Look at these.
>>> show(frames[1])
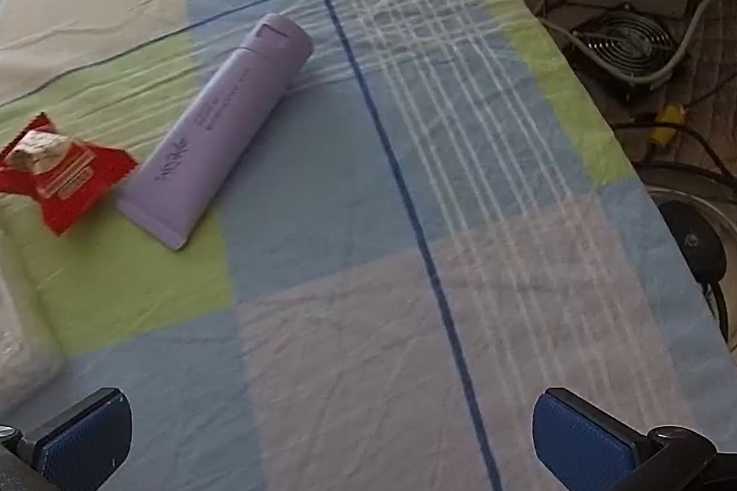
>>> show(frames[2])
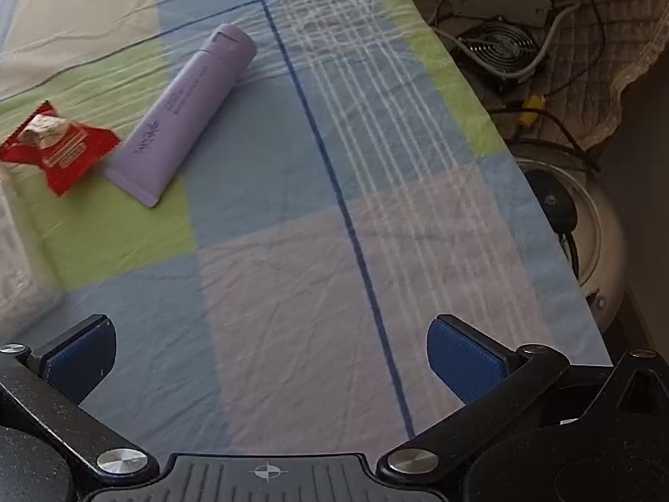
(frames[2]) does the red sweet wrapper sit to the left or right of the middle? left
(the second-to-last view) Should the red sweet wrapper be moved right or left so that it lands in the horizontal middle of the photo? right
